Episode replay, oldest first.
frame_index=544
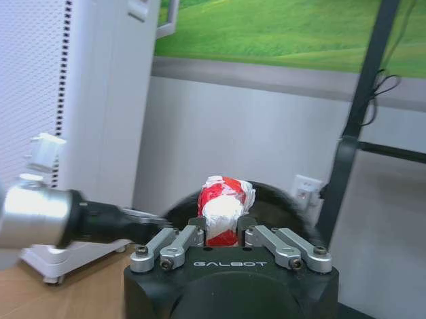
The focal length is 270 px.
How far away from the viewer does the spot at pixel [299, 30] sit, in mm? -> It's 855 mm away.
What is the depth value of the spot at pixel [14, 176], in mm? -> It's 753 mm away.
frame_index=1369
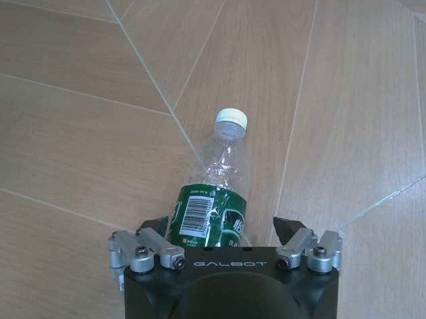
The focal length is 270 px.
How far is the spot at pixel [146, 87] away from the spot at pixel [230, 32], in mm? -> My estimate is 138 mm.
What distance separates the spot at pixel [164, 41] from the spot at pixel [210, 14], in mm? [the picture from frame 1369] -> Estimated: 79 mm.
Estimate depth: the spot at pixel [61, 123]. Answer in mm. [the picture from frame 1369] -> 301 mm or so.
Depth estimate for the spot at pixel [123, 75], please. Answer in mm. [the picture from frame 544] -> The spot at pixel [123, 75] sits about 761 mm away.
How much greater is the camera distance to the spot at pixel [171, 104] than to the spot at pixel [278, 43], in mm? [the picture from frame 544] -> It's 226 mm deeper.
